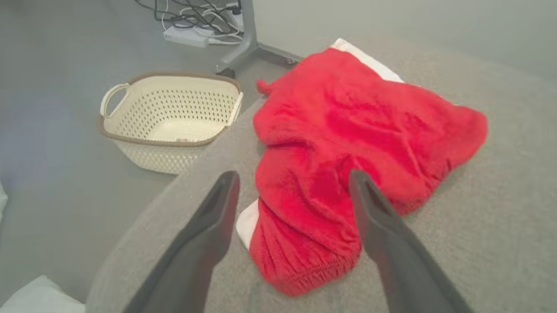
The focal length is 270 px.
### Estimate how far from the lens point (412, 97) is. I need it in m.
0.236 meters.

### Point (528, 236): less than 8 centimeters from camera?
Nope.

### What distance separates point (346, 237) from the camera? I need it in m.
0.165 meters.

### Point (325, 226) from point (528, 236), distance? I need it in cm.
15.4 centimeters.

